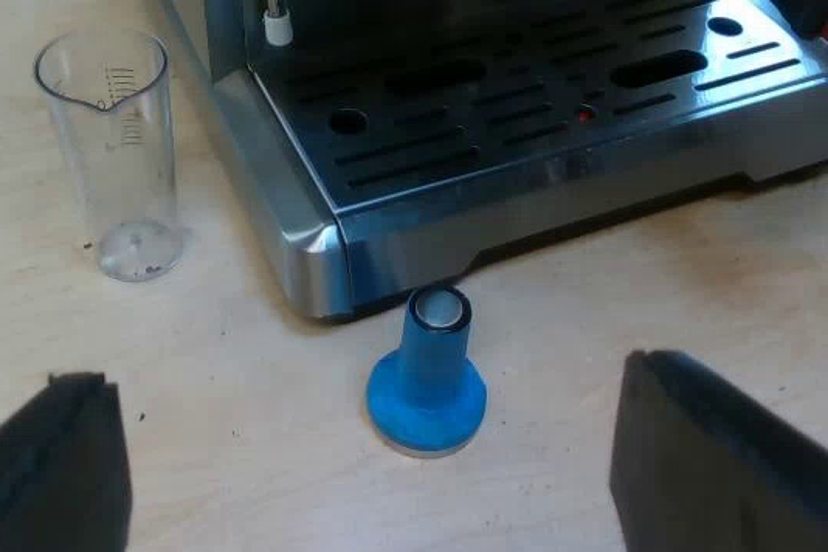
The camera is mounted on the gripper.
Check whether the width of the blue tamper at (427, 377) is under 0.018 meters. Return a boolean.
false
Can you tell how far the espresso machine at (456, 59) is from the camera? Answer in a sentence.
The camera is separated from the espresso machine at (456, 59) by 48.5 centimeters.
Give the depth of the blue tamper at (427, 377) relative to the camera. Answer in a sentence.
The blue tamper at (427, 377) appears at a camera distance of 36.7 centimeters.
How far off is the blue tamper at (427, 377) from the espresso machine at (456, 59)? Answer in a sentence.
The estimated distance from the blue tamper at (427, 377) to the espresso machine at (456, 59) is 18.8 centimeters.
